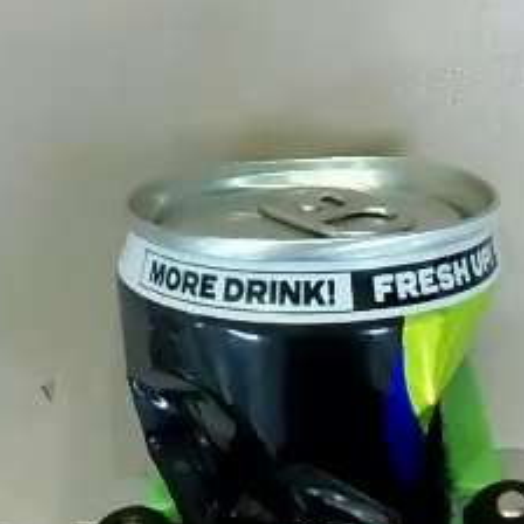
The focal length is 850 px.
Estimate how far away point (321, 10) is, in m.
0.138
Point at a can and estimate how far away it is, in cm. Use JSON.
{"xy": [307, 298], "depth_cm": 10.0}
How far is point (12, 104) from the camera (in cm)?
14.7
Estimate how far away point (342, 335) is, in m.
0.100
